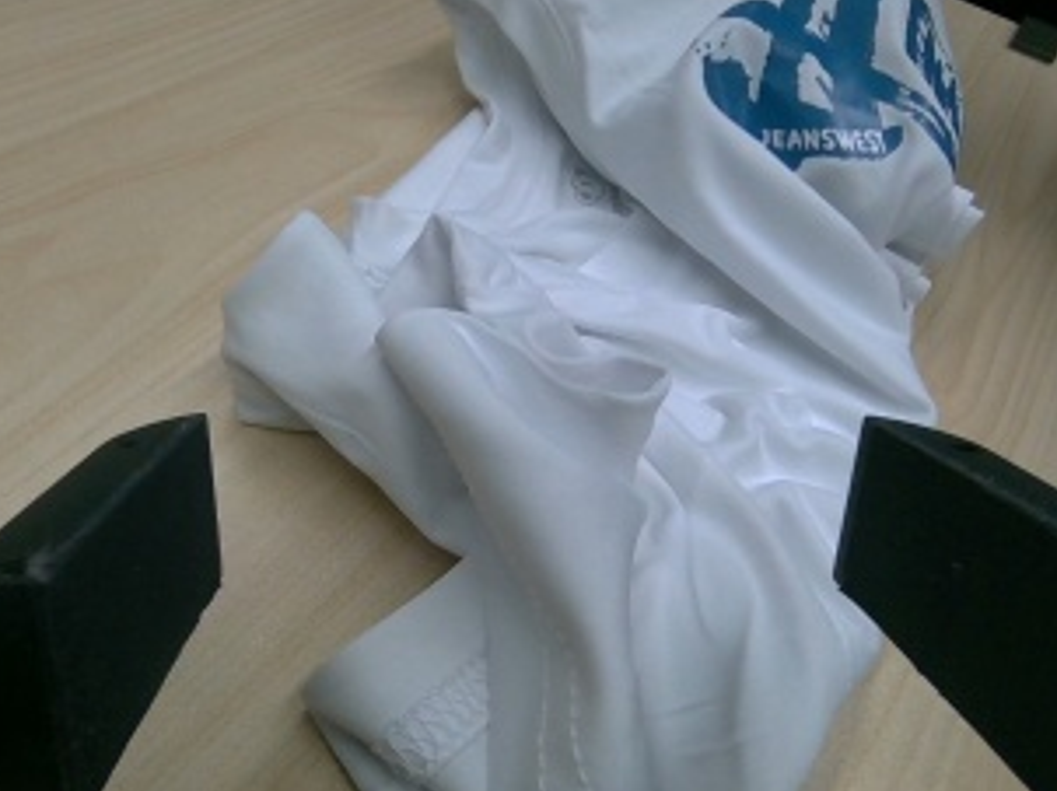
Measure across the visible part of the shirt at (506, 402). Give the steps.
True size ≈ 15.2 cm
Opposite edges: (236, 402), (932, 402)
Apparent size = 932 - 236 = 696 px
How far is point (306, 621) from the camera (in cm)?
12.8
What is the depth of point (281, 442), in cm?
14.9
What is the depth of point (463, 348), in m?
0.106
